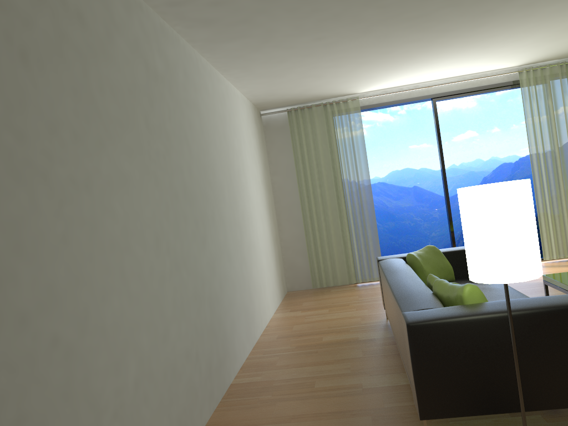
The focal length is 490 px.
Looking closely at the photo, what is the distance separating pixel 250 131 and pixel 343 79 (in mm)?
1268

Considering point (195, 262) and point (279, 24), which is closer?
point (195, 262)

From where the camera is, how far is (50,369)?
165cm

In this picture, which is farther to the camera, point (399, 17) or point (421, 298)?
point (399, 17)

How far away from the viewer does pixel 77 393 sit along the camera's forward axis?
178 cm

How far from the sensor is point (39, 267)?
65.7 inches

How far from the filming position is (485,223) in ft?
6.46

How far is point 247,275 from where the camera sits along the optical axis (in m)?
4.76

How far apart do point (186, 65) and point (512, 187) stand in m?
2.63

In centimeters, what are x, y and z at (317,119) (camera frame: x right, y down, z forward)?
(46, -131, 688)

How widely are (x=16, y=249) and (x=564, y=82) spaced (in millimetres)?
6921

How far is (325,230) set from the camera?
273 inches

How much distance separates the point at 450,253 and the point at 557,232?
113 inches

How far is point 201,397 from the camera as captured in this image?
3.04 m

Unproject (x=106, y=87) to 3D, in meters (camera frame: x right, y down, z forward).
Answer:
(-0.85, -0.60, 2.35)

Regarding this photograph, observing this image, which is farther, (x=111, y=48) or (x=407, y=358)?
(x=407, y=358)

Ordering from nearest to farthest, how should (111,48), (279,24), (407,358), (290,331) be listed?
(111,48) → (407,358) → (279,24) → (290,331)

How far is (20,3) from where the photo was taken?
1774 mm

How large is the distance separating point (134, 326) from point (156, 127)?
1214 mm

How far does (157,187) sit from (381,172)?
10730mm

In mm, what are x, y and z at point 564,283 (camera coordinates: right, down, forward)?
(2212, 553, 3880)

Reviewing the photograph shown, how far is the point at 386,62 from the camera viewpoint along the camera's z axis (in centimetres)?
532

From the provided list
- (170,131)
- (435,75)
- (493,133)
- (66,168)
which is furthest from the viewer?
(493,133)
